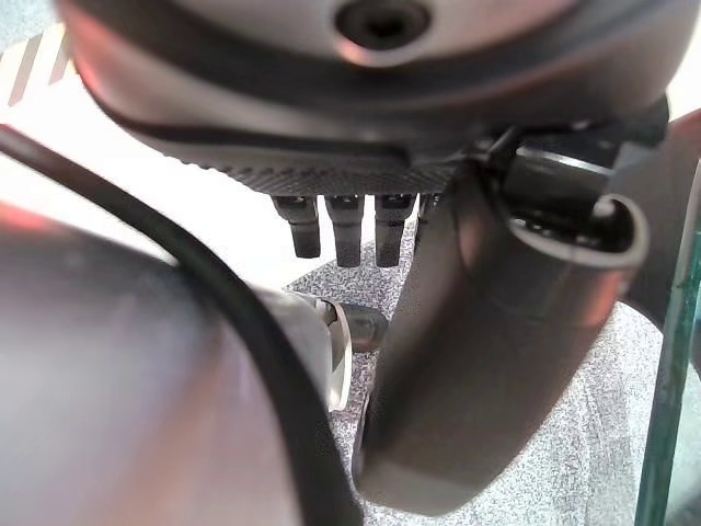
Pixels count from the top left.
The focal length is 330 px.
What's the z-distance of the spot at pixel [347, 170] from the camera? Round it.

7 centimetres

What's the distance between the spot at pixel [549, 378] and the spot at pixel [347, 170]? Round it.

6 centimetres

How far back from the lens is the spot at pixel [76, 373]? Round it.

13 centimetres

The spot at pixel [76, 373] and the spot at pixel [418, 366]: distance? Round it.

14 centimetres

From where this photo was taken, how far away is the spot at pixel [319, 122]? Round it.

6 centimetres

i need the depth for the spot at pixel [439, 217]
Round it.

7 centimetres

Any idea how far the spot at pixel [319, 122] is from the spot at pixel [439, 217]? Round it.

3 centimetres

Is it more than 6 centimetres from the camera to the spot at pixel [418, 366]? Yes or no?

yes

